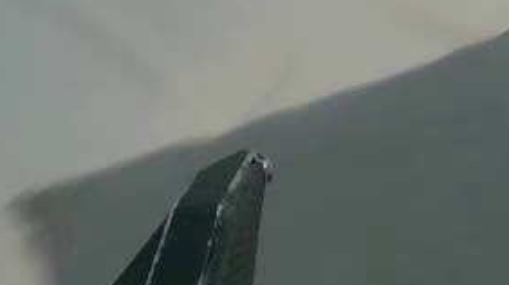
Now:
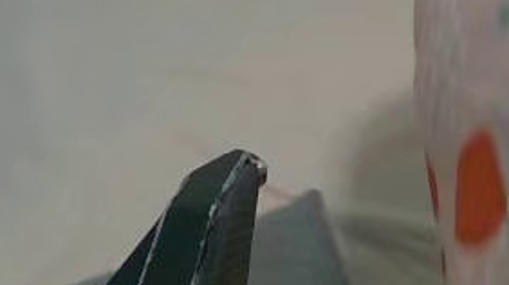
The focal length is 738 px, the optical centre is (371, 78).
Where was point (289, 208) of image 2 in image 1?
out of view
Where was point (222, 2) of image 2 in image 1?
out of view
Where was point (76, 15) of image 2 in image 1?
out of view
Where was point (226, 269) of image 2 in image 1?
on the gripper
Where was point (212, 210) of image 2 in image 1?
on the gripper
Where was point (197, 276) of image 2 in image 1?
on the gripper
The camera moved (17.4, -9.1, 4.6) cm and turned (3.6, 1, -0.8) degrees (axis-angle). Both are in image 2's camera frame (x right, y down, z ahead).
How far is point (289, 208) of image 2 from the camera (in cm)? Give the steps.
Match in image 1: out of view, so can't triangulate
Depth by eye: about 54.1 cm
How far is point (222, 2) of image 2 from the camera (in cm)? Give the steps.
Match in image 1: out of view, so can't triangulate
Depth by eye: about 86.8 cm
